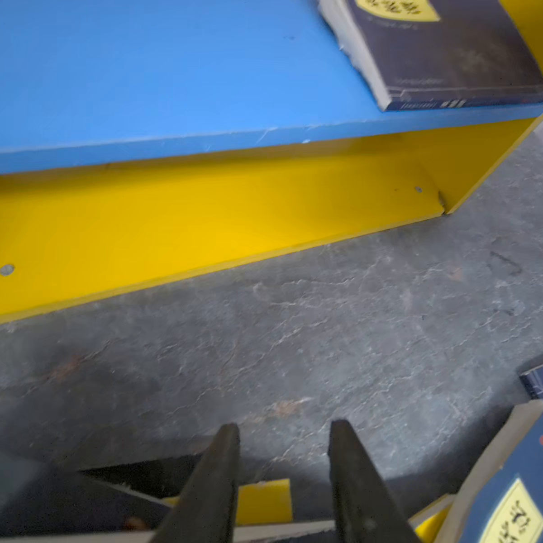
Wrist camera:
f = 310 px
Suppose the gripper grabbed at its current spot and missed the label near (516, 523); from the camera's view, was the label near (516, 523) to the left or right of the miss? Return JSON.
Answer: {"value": "right"}
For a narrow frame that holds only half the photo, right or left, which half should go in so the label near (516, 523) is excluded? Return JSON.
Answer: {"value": "left"}
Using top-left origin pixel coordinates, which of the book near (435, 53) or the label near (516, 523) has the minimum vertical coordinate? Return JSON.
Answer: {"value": "the book"}
